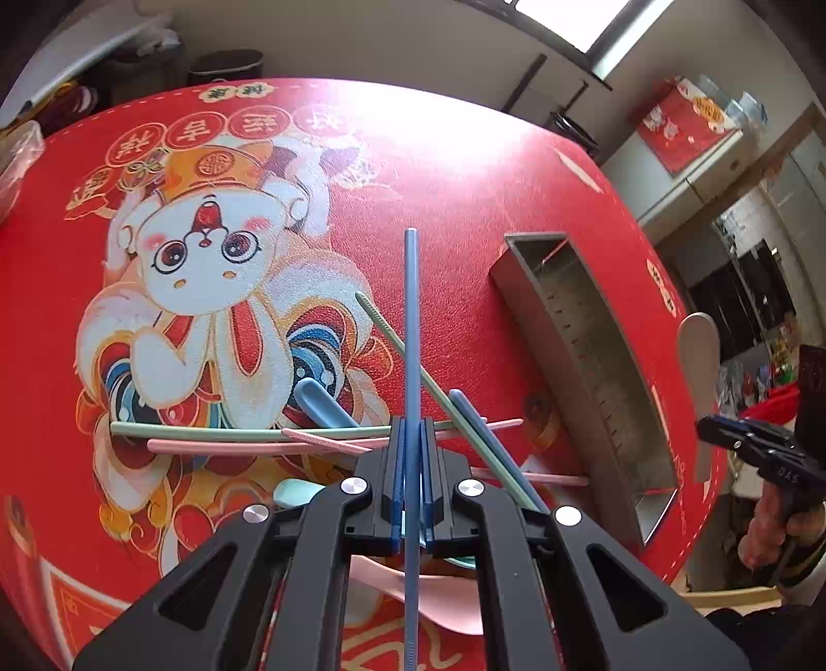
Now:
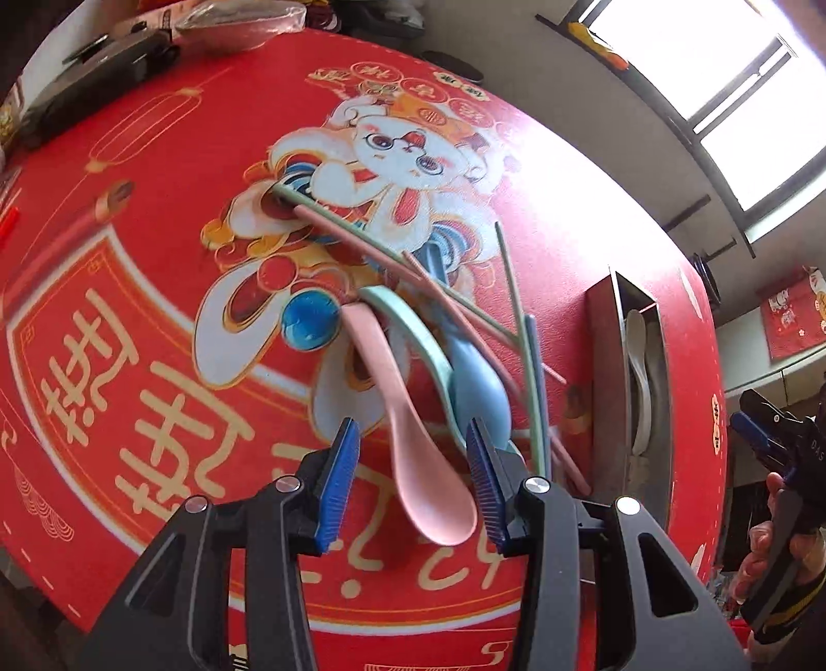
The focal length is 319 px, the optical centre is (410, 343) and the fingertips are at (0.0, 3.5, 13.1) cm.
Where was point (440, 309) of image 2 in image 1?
[358, 459]
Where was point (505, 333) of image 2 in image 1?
[441, 428]
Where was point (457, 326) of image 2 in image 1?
[382, 466]
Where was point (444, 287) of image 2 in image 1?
[344, 433]
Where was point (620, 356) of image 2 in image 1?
[558, 340]
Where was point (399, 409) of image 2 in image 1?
[391, 582]
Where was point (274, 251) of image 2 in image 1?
[171, 506]
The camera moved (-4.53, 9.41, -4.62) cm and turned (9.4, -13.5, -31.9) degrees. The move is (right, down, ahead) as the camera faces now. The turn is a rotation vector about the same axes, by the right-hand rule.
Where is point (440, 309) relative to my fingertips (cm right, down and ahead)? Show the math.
In image 1: (358, 459)
Lens distortion: small
With the camera's turn undone = (358, 459) rotated by (-9.4, 13.5, 31.9) degrees = (359, 487)
Parallax in y = 487 - 309 = 178 px
Pixels from centre = 487 - 343 = 144 px
Depth = (focal length * move down - pixels from centre * move ahead) / parallax = (319 * 9.41 - 144 * (-4.62)) / 178 = (3001.79 - (-665.28)) / 178 = 3667.07 / 178 = 20.6 cm
Right of the camera = (x - centre x) * depth / focal length = (440 - 410) * 20.6 / 319 = 1.9 cm
Down from the camera = (y - centre y) * depth / focal length = (309 - 343) * 20.6 / 319 = -2.2 cm
From the fingertips = (right, down, depth) - fingertips = (1.9, -2.2, 20.6) - (0.0, 3.5, 13.1) = (1.9, -5.7, 7.5) cm
Would the fingertips close on that exact spot? no
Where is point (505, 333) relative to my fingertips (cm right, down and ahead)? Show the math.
In image 1: (441, 428)
Lens distortion: small
With the camera's turn undone = (441, 428) rotated by (-9.4, 13.5, 31.9) degrees = (449, 514)
Parallax in y = 514 - 333 = 181 px
Pixels from centre = 514 - 343 = 171 px
Depth = (focal length * move down - pixels from centre * move ahead) / parallax = (319 * 9.41 - 171 * (-4.62)) / 181 = (3001.79 - (-790.02)) / 181 = 3791.81 / 181 = 20.9 cm
Right of the camera ~ 6.5 cm
Down from the camera ~ -0.7 cm
From the fingertips = (right, down, depth) - fingertips = (6.5, -0.7, 20.9) - (0.0, 3.5, 13.1) = (6.5, -4.2, 7.8) cm
Would the fingertips close on that exact spot? no
